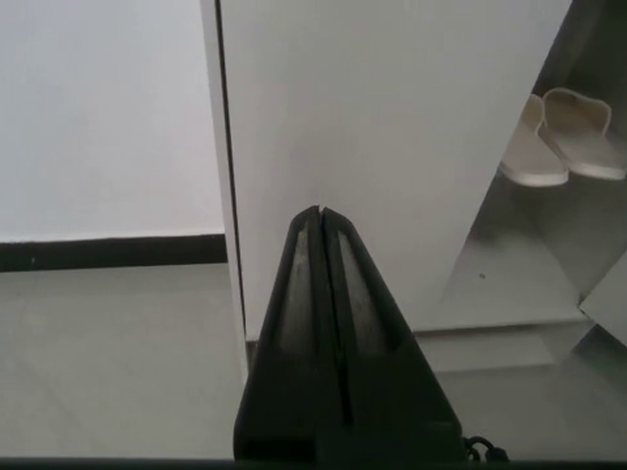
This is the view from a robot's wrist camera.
[request] i need the depth for the cream slippers at pixel x=576, y=137
[reply] About 21.2 inches from the camera.
[request] i need the depth for pixel x=481, y=370
[reply] About 28.1 inches from the camera.
[request] i need the depth for pixel x=284, y=88
[reply] About 12.2 inches from the camera.
